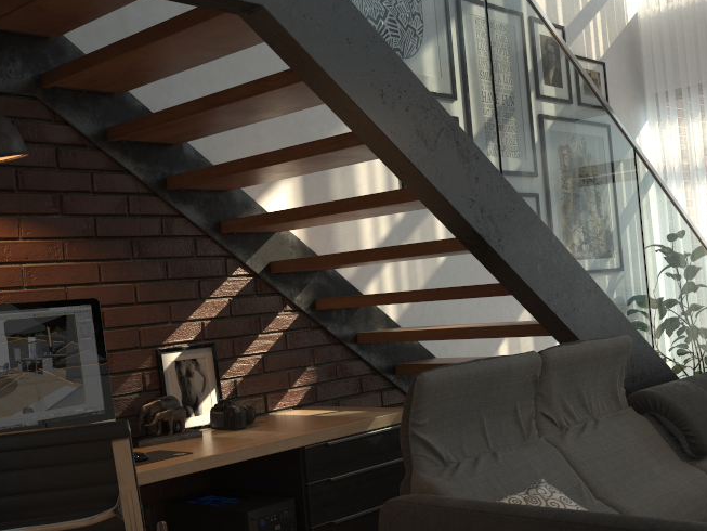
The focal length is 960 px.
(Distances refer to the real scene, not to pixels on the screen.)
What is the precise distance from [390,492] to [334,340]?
0.91 meters

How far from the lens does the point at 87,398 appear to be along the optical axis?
10.6ft

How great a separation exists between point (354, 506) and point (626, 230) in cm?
164

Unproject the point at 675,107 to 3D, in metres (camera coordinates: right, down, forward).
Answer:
(2.22, -1.09, 6.60)

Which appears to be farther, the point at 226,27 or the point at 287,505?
the point at 287,505

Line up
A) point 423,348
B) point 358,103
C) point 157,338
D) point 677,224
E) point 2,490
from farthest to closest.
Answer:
point 423,348
point 677,224
point 157,338
point 358,103
point 2,490

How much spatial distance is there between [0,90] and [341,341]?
1856 millimetres

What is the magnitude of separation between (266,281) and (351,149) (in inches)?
44.5

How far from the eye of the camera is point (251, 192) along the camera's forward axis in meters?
4.08

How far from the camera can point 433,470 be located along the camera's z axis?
2.74m

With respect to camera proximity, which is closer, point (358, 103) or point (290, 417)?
point (358, 103)

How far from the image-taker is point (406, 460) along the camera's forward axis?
107 inches

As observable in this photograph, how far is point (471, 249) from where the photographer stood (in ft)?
10.8

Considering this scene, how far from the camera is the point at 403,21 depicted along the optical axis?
10.1ft

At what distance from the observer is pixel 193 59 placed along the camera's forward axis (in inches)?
125

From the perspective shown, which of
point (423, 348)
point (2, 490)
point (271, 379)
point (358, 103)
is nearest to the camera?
point (2, 490)

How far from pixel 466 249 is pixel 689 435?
107 cm

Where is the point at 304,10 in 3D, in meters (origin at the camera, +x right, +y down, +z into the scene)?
(-0.14, -0.71, 2.68)

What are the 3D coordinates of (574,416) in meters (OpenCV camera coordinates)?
(0.76, 0.52, 3.31)

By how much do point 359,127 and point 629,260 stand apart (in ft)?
5.52

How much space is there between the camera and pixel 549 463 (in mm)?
3018

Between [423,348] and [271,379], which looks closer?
[271,379]

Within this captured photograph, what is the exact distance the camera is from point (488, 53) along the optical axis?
3410 mm
